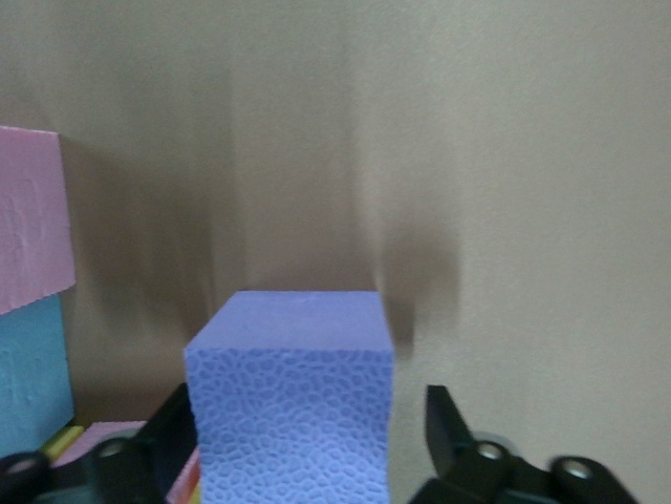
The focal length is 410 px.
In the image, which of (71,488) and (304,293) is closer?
(71,488)

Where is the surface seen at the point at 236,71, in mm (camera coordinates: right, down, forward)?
(-39, -70, 155)

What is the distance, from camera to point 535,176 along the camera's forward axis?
160 millimetres

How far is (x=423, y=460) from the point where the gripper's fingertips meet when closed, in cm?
6.4

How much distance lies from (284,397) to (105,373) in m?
0.110

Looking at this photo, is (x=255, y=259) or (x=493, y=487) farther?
(x=255, y=259)

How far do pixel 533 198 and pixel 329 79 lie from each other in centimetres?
9.3

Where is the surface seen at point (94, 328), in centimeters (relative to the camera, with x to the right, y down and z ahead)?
(-10.8, 3.2, 17.8)

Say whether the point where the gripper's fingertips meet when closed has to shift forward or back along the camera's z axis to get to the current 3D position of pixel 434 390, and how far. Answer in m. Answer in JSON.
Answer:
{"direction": "back", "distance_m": 0.018}

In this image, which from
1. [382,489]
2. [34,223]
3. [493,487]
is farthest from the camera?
[34,223]

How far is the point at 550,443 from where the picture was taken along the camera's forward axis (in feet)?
0.605

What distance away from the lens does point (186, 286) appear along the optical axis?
0.567 ft

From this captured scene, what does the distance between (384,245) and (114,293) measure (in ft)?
0.385

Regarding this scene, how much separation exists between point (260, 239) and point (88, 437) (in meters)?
0.119

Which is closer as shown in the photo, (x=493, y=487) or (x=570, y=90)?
(x=493, y=487)

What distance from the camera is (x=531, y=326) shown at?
173 millimetres

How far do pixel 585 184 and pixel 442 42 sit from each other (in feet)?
0.259

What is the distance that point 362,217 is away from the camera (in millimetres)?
165

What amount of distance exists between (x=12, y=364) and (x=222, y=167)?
0.354ft

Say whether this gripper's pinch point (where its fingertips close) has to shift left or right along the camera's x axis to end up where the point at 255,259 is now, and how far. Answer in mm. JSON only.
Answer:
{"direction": "left", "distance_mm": 25}

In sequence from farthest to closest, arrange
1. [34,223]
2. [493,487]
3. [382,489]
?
[34,223] > [382,489] > [493,487]

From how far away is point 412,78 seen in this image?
154mm

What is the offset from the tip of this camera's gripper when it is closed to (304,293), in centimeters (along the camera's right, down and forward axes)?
(-0.4, -4.7, 0.4)

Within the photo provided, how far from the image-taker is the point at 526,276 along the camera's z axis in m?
0.169

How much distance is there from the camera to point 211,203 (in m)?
0.165

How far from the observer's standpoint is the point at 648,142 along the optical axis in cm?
15.7

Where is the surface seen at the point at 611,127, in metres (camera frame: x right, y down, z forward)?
(0.106, -0.050, 0.156)
